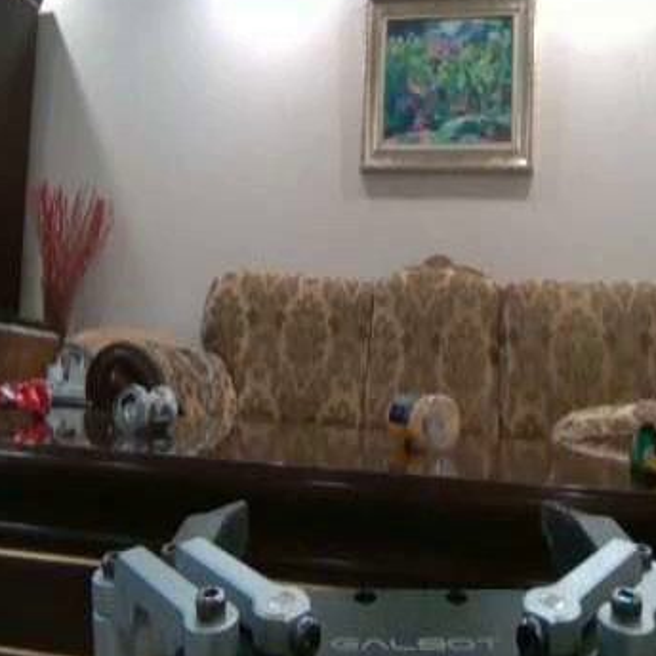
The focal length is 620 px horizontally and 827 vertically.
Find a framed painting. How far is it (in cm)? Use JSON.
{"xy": [449, 54], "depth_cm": 282.2}
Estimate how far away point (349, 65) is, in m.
2.909
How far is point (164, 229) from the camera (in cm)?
300.2
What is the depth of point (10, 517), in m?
0.743
